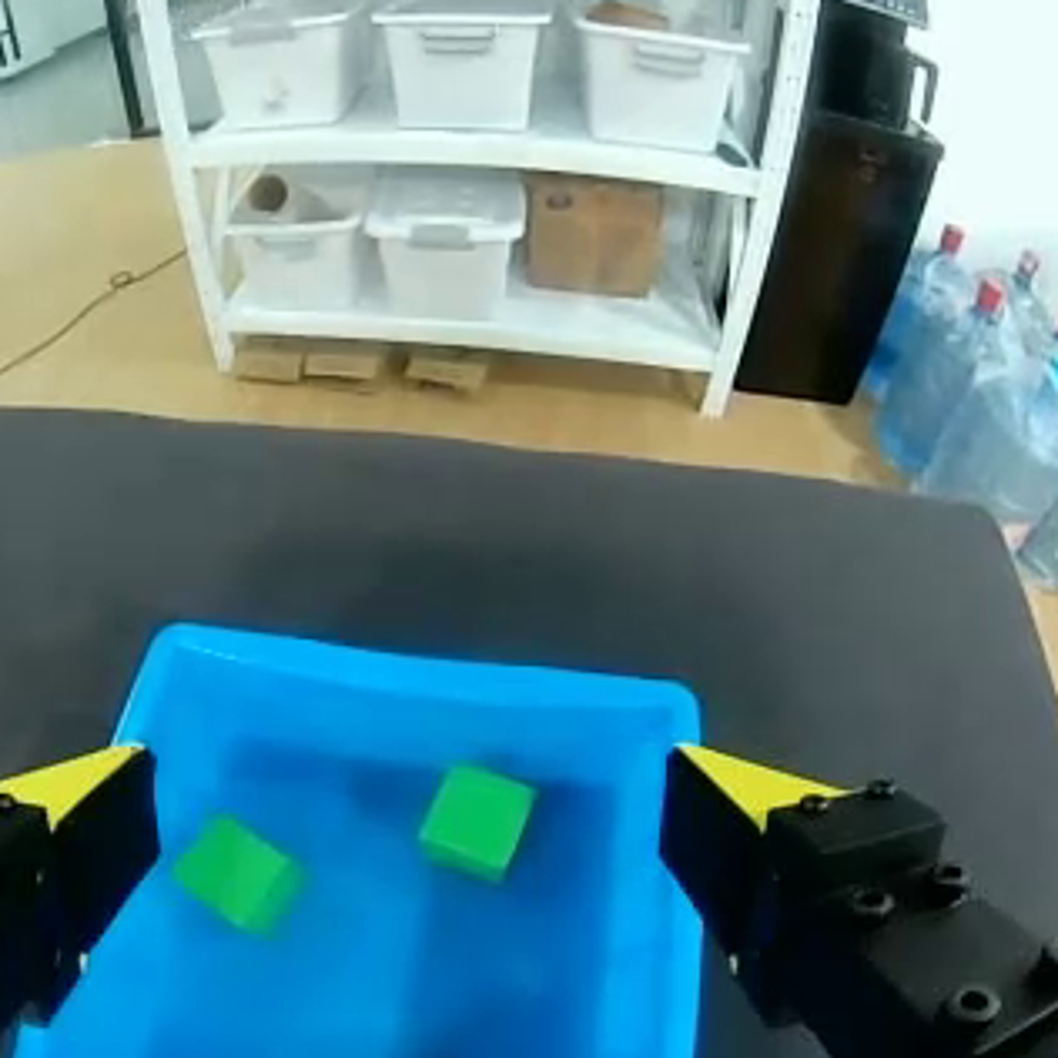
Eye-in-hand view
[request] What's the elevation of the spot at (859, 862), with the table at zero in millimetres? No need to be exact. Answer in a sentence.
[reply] Measured up from the table, the spot at (859, 862) is at 182 mm.
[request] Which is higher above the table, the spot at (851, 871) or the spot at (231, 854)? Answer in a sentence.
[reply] The one that's higher is the spot at (851, 871).
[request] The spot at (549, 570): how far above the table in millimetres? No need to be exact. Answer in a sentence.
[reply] The spot at (549, 570) is 0 mm above the table.
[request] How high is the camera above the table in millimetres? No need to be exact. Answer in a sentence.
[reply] The camera is 258 mm above the table.
